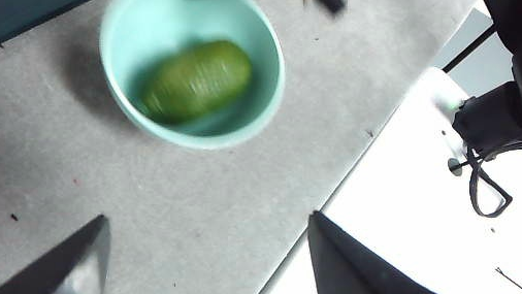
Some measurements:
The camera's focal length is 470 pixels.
Estimate the camera's range to the dull green avocado near column 197, row 82. The dull green avocado near column 197, row 82 appears at a camera distance of 339 millimeters.
How far do I need to slide sideways to line up with the dull green avocado near column 197, row 82? The left-right offset of the dull green avocado near column 197, row 82 with respect to the end effector is 11 millimeters left.
